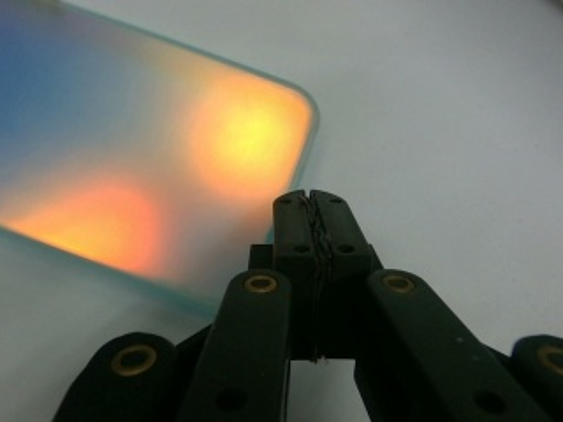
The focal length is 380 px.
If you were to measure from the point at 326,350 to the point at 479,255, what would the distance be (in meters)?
0.07

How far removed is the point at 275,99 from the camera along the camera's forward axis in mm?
130

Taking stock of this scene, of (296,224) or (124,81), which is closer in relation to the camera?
(296,224)

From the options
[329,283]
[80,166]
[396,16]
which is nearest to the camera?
[329,283]

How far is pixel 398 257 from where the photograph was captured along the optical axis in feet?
0.38

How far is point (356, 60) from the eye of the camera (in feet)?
0.46

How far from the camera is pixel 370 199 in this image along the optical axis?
0.396 ft

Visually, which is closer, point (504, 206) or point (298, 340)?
point (298, 340)

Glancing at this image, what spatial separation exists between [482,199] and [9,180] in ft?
0.48

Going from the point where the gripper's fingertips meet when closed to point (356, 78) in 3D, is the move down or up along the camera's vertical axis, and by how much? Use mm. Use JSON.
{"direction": "up", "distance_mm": 55}

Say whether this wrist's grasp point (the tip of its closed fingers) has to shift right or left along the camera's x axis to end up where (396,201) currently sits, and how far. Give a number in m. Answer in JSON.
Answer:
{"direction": "right", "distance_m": 0.030}

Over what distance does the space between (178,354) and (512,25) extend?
0.18 metres

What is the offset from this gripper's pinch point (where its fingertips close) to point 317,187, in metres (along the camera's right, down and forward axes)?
(0.005, -0.015, 0.007)

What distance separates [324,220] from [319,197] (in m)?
0.01

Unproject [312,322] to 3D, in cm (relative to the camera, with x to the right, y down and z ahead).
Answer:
(0.6, 2.3, 7.7)

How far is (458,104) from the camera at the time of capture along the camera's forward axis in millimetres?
138

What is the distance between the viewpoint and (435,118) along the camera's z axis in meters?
0.14

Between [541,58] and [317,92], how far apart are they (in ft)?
0.30

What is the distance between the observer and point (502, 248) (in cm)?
12.0

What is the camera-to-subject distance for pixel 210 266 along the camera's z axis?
10.7 centimetres

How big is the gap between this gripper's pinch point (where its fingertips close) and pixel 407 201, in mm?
36

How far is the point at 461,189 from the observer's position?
0.13 meters

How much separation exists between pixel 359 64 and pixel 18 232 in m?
0.12

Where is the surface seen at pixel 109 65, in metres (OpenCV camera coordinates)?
(-0.058, -0.049, 0.128)

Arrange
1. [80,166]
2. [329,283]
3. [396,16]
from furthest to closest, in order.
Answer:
[396,16] > [80,166] > [329,283]

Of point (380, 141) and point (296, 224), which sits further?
point (380, 141)

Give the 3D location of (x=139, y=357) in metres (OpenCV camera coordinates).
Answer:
(-0.021, 0.022, 0.056)
